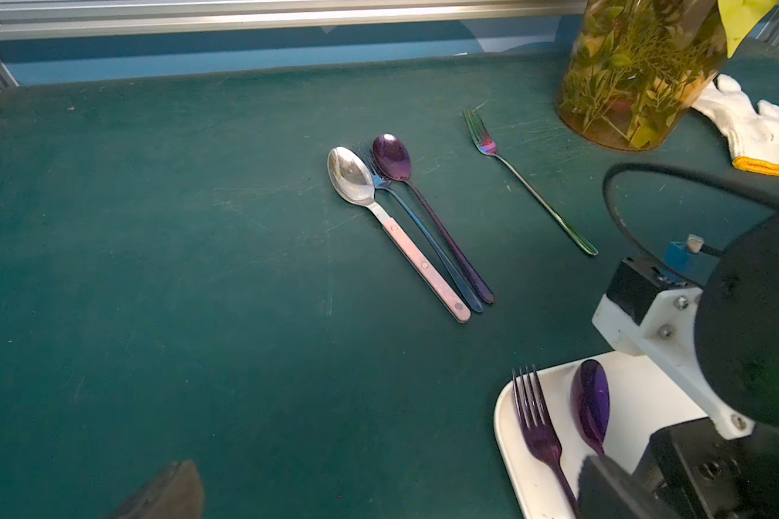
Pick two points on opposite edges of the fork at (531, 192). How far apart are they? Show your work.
Actual size ≈ 20.6 cm
Edge pixels: (462, 112), (580, 248)
Size in pixels = sqrt((580 - 462)^2 + (248 - 112)^2) = 180 px
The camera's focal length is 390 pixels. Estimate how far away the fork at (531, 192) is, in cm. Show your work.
Depth = focal length * actual size / size in pixels = 390 * 20.6 / 180 = 44.6 cm
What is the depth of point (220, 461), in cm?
25.6
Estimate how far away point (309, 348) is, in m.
0.303
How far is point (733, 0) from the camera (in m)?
0.301
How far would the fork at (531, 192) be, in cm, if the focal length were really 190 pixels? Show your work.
Depth = focal length * actual size / size in pixels = 190 * 20.6 / 180 = 21.7 cm
